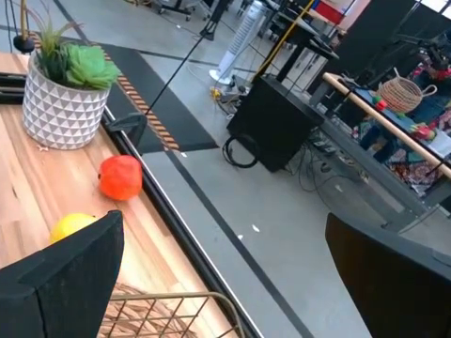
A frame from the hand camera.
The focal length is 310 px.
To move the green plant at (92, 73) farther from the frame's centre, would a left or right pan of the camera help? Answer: right
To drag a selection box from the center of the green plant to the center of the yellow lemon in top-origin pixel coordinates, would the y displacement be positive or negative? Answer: positive
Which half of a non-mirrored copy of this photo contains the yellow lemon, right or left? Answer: left
